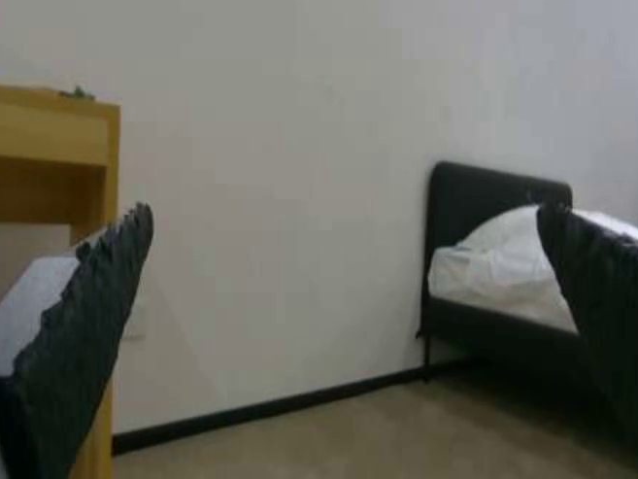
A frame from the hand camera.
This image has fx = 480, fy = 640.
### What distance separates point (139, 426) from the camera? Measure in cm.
It's about 155.5 cm away.

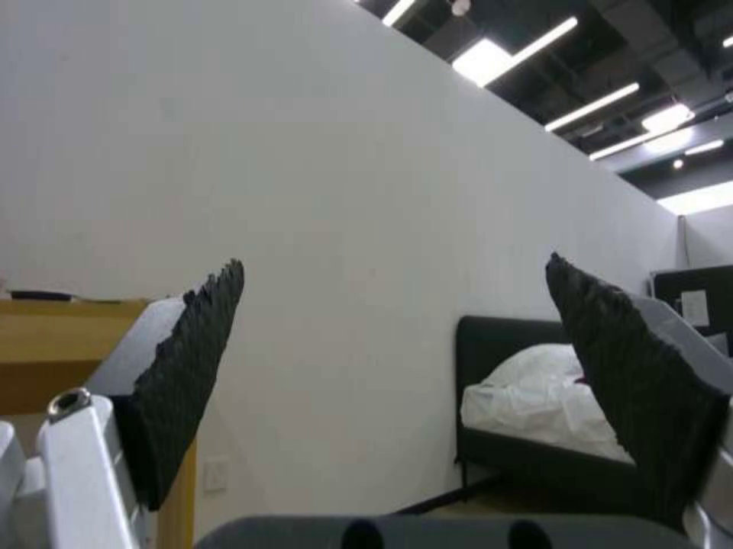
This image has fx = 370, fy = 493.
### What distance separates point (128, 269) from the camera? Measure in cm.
It's about 134.9 cm away.

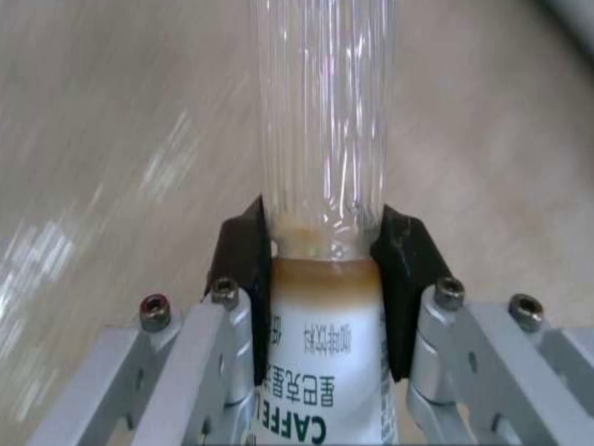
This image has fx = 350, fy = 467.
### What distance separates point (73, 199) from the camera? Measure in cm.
It's about 27.3 cm away.

